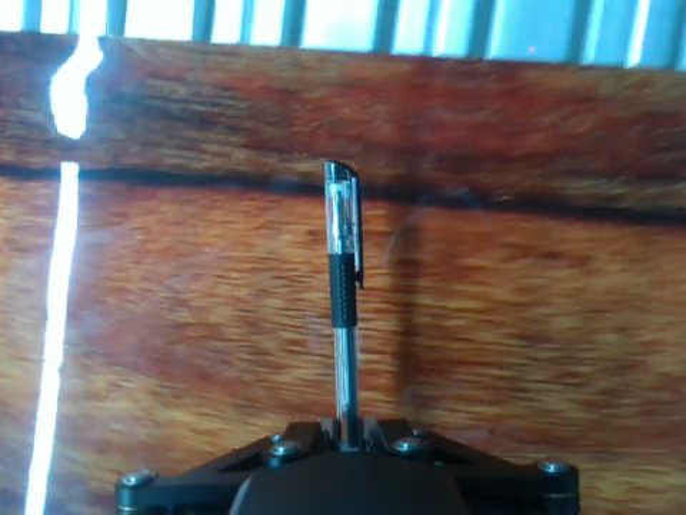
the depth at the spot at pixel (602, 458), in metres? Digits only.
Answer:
0.281
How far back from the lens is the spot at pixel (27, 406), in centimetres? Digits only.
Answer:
31.6
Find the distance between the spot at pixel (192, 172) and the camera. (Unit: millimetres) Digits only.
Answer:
290
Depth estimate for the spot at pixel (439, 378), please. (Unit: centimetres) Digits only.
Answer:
28.7
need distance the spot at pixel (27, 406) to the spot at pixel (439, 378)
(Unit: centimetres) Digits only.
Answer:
19.7
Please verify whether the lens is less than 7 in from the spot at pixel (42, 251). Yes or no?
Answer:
no
